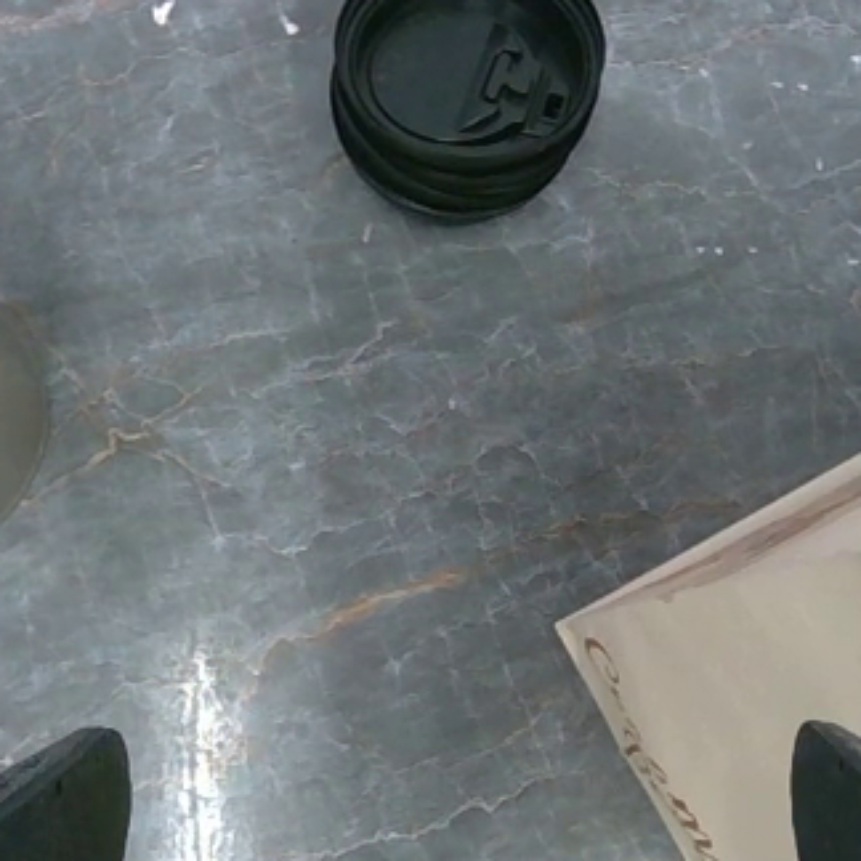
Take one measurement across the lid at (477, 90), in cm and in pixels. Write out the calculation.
Real span ≈ 9.1 cm
Edge pixels: (333, 90), (596, 90)
Span in the image = 596 − 333 = 263 px
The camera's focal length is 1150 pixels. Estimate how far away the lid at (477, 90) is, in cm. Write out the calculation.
Distance = focal length × real span ÷ span in the image = 1150 × 9.1 ÷ 263 = 39.8 cm
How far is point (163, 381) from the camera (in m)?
0.42
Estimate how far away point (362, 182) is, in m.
0.43
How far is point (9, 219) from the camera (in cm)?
42.1
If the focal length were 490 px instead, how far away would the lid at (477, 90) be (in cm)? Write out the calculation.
Distance = focal length × real span ÷ span in the image = 490 × 9.1 ÷ 263 = 17.0 cm
